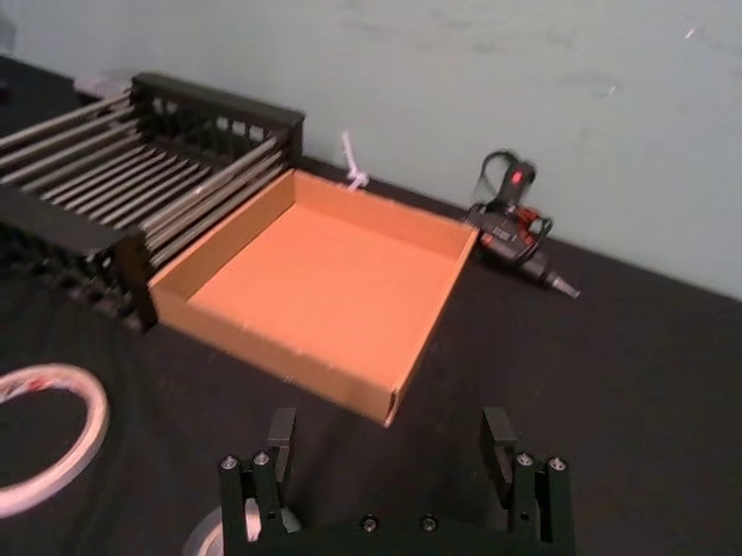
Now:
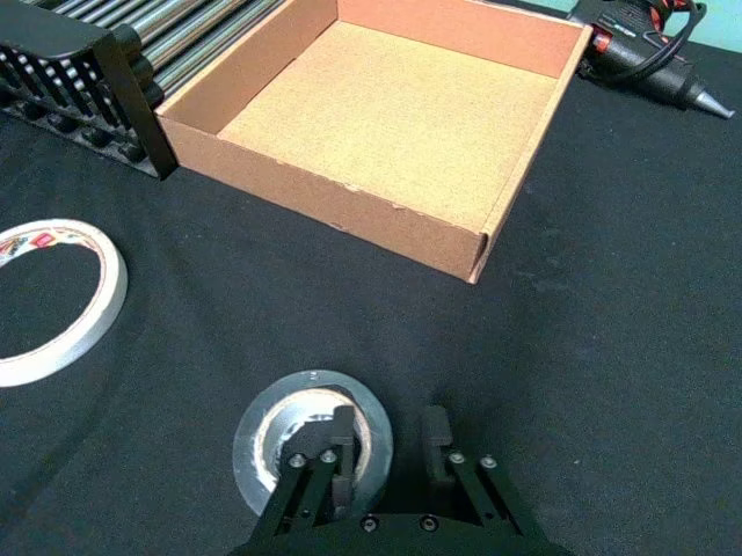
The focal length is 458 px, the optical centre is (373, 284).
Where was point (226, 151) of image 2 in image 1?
[201, 315]
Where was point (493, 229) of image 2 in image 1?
[400, 387]
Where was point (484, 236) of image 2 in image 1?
[392, 394]
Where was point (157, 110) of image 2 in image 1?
[150, 282]
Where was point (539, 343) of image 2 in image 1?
[435, 473]
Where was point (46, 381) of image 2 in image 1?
[27, 514]
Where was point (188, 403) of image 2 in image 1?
[154, 527]
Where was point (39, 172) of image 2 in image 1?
[37, 321]
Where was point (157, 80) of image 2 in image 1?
[152, 260]
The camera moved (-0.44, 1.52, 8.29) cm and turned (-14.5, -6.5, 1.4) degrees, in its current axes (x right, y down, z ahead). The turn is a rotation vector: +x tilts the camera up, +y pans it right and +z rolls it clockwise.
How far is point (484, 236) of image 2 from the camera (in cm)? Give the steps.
In image 1: (392, 394)
Lens distortion: small
Corrected for the turn = (392, 394) rotated by (14.5, 6.5, -1.4) degrees = (445, 275)
Disparity in x = 445 − 484 = -39 px
Pixels from centre = 445 − 373 = 72 px
Depth = (focal length × move right − pixels from centre × move ahead) / disparity = (458 × (-0.44) − 72 × 8.29) / (-39) = (-201.52 − 596.88) / (-39) = -798.4 / (-39) = 20.5 cm
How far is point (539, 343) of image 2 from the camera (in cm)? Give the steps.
In image 1: (435, 473)
Lens distortion: small
Corrected for the turn = (435, 473) rotated by (14.5, 6.5, -1.4) degrees = (486, 348)
Disparity in x = 486 − 539 = -53 px
Pixels from centre = 486 − 373 = 113 px
Depth = (focal length × move right − pixels from centre × move ahead) / disparity = (458 × (-0.44) − 113 × 8.29) / (-53) = (-201.52 − 936.77) / (-53) = -1138.29 / (-53) = 21.5 cm
